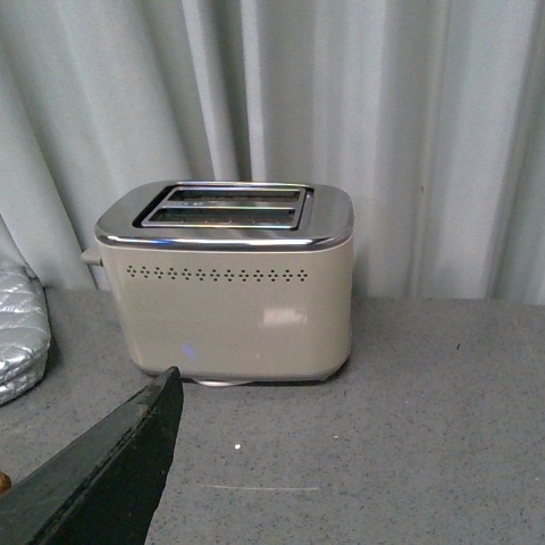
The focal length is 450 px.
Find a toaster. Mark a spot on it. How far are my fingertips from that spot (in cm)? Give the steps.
Where the fingertips would meet: at (357, 379), depth: about 10.0 cm
Toaster: at (228, 273), depth: about 41.6 cm
Forward = object depth - fingertip depth = 41.6 - 10.0 = 31.6 cm
Right of the fingertips: about -9.3 cm
Down from the fingertips: about -2.7 cm
Distance = sqrt(forward^2 + right^2 + down^2) = sqrt(31.6^2 + (-9.3)^2 + (-2.7)^2) = 33.1 cm
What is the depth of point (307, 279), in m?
0.42
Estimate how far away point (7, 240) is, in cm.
65.2
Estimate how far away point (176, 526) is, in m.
0.36
